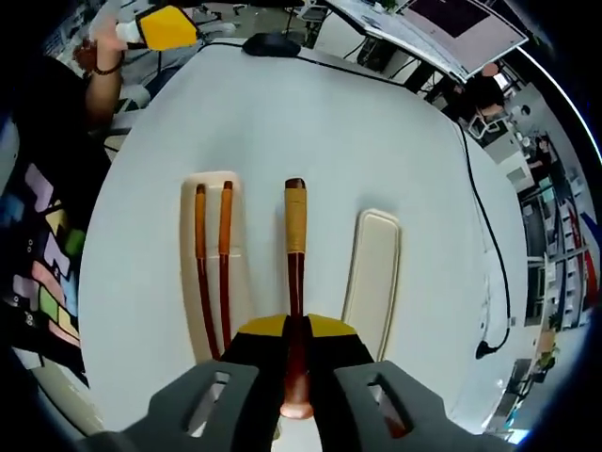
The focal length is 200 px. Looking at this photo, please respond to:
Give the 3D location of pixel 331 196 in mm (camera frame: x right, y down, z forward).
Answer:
(32, -28, 189)

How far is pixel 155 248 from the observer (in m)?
0.138

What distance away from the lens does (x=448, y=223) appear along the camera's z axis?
0.744 ft

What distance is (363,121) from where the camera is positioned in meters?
0.236

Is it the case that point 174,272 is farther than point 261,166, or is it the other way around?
point 261,166

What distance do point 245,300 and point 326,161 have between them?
156 mm

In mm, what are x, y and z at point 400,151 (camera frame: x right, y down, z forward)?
(142, -103, 237)

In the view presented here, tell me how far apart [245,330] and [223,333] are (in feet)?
0.232

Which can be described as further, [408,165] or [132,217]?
[408,165]

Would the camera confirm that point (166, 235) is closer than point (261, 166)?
Yes

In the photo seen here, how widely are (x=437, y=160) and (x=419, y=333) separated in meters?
0.268

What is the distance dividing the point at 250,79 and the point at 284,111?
8.4 cm

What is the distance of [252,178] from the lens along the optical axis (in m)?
0.176

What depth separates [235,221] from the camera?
0.161 m

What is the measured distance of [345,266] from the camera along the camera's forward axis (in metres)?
0.173

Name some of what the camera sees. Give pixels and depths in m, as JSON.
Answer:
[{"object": "case", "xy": [214, 201], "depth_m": 0.161}, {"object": "white worktop", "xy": [376, 142], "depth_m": 0.229}, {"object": "wooden utensil", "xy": [295, 273], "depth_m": 0.129}, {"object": "lid", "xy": [372, 278], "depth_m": 0.176}]

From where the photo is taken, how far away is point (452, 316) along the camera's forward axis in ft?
0.621

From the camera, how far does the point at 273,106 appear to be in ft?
0.679
